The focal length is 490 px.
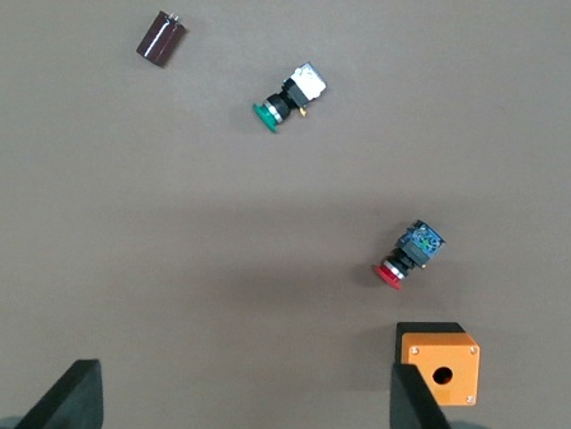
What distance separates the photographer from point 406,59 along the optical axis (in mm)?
534

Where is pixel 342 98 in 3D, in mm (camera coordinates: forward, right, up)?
(543, 64, 129)

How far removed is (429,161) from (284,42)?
209 millimetres

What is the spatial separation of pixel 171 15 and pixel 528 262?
0.50m

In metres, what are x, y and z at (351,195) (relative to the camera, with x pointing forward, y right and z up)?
(0.565, 0.076, 0.022)

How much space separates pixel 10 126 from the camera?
55.0 centimetres

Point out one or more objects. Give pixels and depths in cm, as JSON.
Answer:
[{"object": "orange box", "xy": [441, 357], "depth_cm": 53.9}]

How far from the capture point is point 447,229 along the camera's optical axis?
57.3 centimetres

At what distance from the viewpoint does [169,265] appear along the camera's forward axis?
0.58 meters

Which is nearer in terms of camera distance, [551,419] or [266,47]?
[266,47]

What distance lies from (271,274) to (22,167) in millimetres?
313

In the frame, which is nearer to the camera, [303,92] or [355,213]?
[303,92]

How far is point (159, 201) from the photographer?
567 millimetres

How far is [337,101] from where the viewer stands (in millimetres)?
544

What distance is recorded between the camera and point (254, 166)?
55.9 centimetres

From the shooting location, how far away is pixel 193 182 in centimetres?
56.3

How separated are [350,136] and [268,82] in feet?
0.36

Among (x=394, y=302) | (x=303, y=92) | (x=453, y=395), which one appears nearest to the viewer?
(x=303, y=92)
